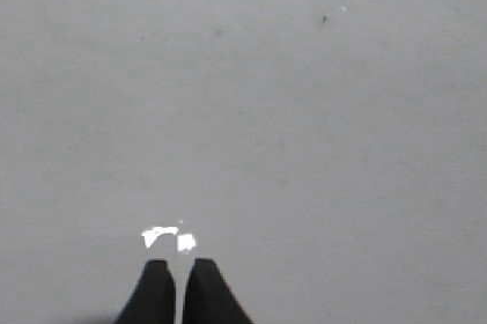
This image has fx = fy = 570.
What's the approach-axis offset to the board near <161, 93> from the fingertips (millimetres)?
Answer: About 55 millimetres.
